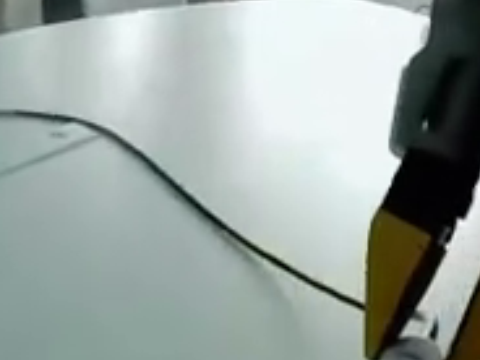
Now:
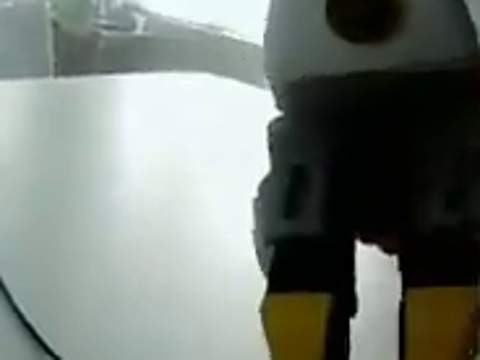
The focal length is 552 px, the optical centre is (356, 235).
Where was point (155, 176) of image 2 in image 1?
[303, 87]
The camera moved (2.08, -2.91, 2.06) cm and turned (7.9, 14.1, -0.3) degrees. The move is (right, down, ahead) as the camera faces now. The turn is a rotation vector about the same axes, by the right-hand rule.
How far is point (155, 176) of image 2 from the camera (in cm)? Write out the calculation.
Same point in image 1: (303, 87)
Lens distortion: too large to triangulate
Depth by eye ≈ 84.2 cm
